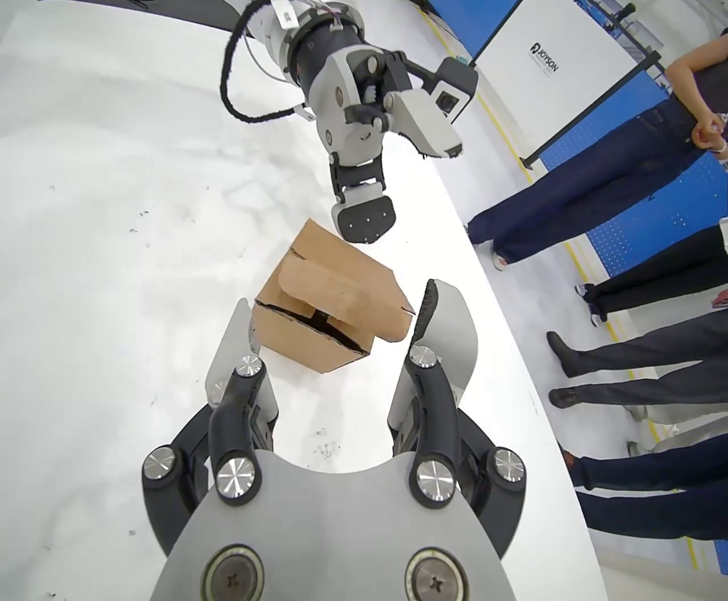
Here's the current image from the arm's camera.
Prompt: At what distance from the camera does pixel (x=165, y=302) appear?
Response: 0.23 metres

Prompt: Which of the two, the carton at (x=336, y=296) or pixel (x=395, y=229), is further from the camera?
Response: pixel (x=395, y=229)

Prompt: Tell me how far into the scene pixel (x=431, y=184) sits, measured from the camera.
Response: 0.45 metres

